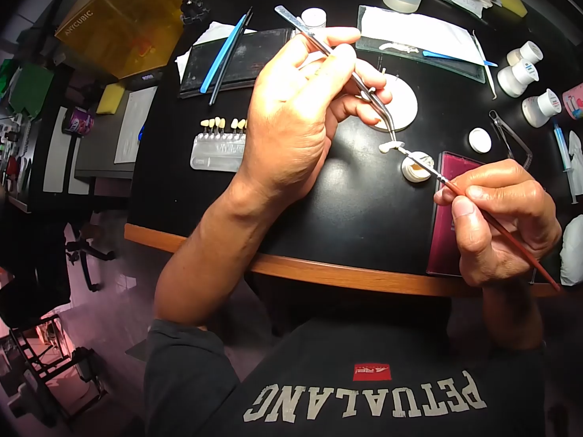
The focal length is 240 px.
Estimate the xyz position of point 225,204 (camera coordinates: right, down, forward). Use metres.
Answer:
(-0.050, -0.010, 0.178)

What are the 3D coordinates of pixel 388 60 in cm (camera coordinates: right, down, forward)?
(12.1, -21.4, 25.5)

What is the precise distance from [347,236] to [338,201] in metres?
0.040

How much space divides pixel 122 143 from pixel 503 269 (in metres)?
0.776

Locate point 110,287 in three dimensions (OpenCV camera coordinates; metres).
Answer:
(-1.241, 0.446, 1.252)

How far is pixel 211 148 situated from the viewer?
281mm

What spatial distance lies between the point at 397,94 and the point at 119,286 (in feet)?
5.659

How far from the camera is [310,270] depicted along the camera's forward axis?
269 mm

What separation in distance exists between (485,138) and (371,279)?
9.29 inches

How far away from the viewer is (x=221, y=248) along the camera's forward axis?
20.0cm

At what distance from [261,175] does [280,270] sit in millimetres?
147

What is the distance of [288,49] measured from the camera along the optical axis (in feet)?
0.482

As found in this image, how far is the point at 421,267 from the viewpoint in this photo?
25.0 centimetres

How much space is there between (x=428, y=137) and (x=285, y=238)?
21.0 centimetres

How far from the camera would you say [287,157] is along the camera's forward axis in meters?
0.144

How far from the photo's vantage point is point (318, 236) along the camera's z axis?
27.0cm

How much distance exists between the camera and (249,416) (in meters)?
0.189

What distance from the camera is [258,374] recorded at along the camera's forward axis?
280 millimetres
